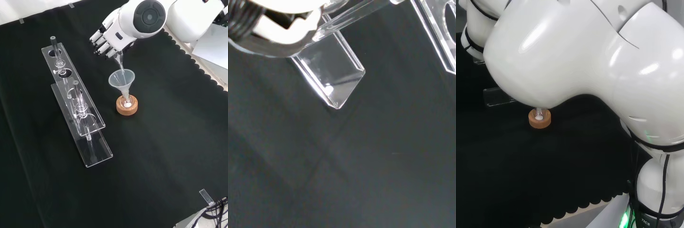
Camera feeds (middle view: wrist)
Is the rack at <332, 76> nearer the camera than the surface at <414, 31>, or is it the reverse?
The closer one is the rack at <332, 76>.
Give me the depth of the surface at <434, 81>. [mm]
Maybe 625 mm.
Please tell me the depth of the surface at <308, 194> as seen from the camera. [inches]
I'd estimate 14.6 in.
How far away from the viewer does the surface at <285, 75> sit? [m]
0.369 m.
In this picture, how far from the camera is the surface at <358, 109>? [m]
Estimated at 0.455 m.
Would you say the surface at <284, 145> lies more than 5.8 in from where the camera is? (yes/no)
Yes.
